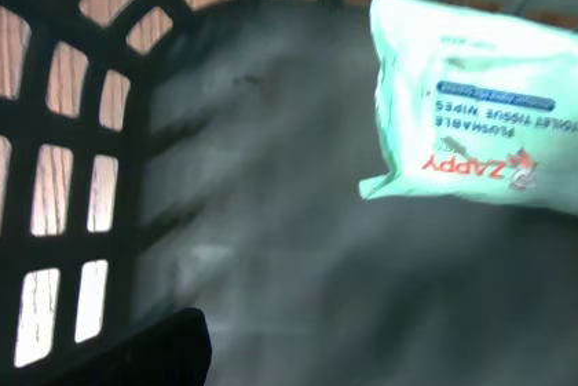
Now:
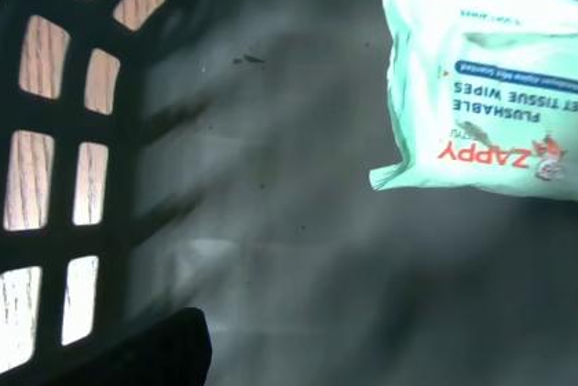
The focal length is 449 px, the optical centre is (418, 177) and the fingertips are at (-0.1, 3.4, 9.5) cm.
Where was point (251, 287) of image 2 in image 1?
[249, 290]
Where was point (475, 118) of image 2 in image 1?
[455, 133]
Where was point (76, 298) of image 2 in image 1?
[86, 299]
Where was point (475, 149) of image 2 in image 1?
[455, 161]
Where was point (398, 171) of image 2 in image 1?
[385, 181]
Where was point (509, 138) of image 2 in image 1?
[486, 151]
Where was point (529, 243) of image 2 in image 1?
[511, 249]
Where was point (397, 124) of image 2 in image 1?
[384, 139]
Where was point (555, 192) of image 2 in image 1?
[529, 200]
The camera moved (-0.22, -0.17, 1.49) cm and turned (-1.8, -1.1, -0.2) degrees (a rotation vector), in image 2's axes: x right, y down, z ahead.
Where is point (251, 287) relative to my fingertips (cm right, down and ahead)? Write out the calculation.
Same point in image 1: (249, 290)
Lens distortion: small
With the camera's turn undone = (249, 290) rotated by (1.8, 1.1, 0.2) degrees = (260, 274)
Parallax in y = 274 - 287 = -13 px
Pixels from centre = 274 - 177 = 97 px
Depth = (focal length * move down - pixels from centre * move ahead) / parallax = (449 * (-0.17) - 97 * 1.49) / (-13) = (-76.33 - 144.53) / (-13) = -220.86 / (-13) = 17.0 cm
Right of the camera = (x - centre x) * depth / focal length = (251 - 418) * 17.0 / 449 = -6.3 cm
Down from the camera = (y - centre y) * depth / focal length = (287 - 177) * 17.0 / 449 = 4.2 cm
From the fingertips = (right, down, depth) - fingertips = (-6.3, 4.2, 17.0) - (-0.1, 3.4, 9.5) = (-6.2, 0.8, 7.5) cm
Is that point where the fingertips would close? no
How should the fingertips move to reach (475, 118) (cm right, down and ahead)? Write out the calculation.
Same point in image 1: (455, 133)
Lens distortion: small
With the camera's turn undone = (455, 133) rotated by (1.8, 1.1, 0.2) degrees = (464, 119)
Parallax in x = 464 - 475 = -11 px
Pixels from centre = 464 - 418 = 46 px
Depth = (focal length * move right - pixels from centre * move ahead) / parallax = (449 * (-0.22) - 46 * 1.49) / (-11) = (-98.78 - 68.54) / (-11) = -167.32 / (-11) = 15.2 cm
Right of the camera = (x - centre x) * depth / focal length = (475 - 418) * 15.2 / 449 = 1.9 cm
Down from the camera = (y - centre y) * depth / focal length = (118 - 177) * 15.2 / 449 = -2.0 cm
From the fingertips = (right, down, depth) - fingertips = (1.9, -2.0, 15.2) - (-0.1, 3.4, 9.5) = (2.0, -5.4, 5.7) cm
Is that point where the fingertips would close? no
